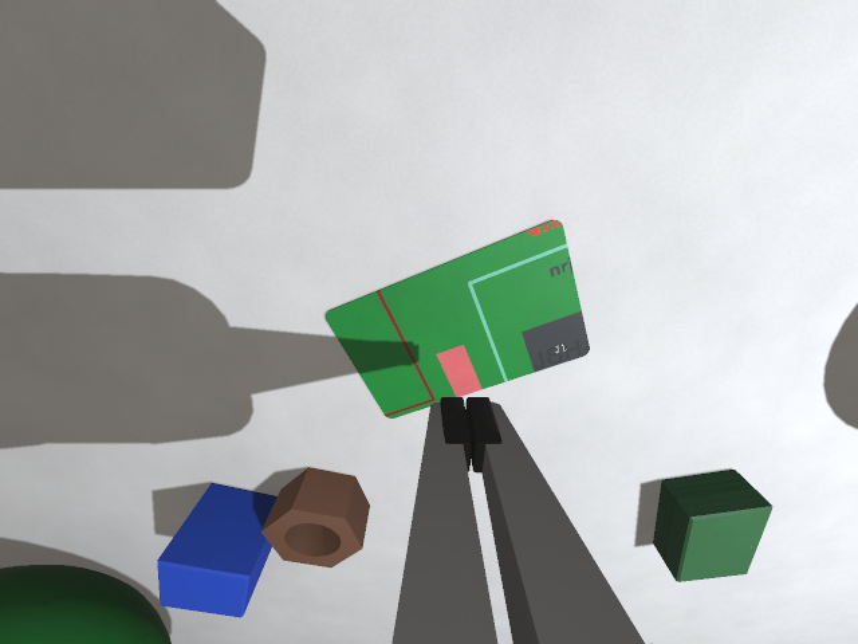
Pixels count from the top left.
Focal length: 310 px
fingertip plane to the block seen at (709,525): 12 mm.
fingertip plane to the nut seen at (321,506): 17 mm.
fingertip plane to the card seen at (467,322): 32 mm.
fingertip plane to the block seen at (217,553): 7 mm.
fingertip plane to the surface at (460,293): 33 mm.
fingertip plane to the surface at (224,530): 16 mm.
